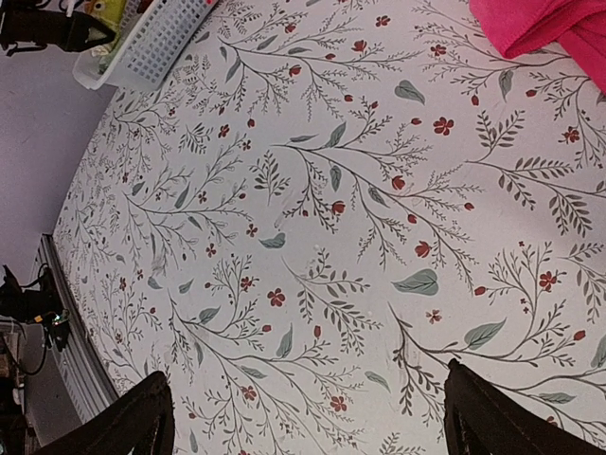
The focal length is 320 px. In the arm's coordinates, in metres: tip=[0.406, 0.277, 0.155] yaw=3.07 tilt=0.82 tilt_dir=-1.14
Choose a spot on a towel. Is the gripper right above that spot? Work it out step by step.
Towel: at (518, 26)
Going straight down, the gripper lands at: (400, 340)
Error right in the image ≈ 0.137 m
Error up in the image ≈ 0.220 m
Image right, in the arm's axes = (cos(yaw), sin(yaw)) = (cos(3.07), sin(3.07)) = (-0.997, 0.072)
Image up, in the arm's axes = (-sin(yaw), cos(yaw)) = (-0.072, -0.997)
Move = error right × image right + error up × image up = 0.137 × (-0.997, 0.072) + 0.220 × (-0.072, -0.997) = (-0.152, -0.209) m
New position = tip + move = (0.406, 0.277) + (-0.152, -0.209) = (0.254, 0.068) m
Distance to move = √((-0.152)² + (-0.209)²) = 0.258 m
Lined up (within 0.02 m)? 0.258 ≥ 0.02, so no
